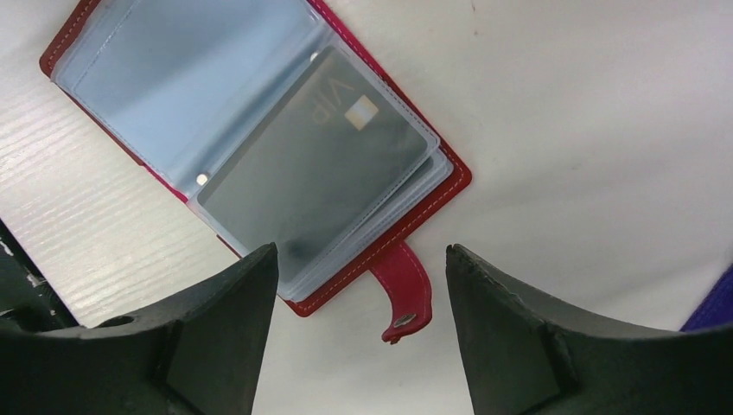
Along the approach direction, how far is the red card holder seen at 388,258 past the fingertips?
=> 0.7 centimeters
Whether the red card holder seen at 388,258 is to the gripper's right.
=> yep
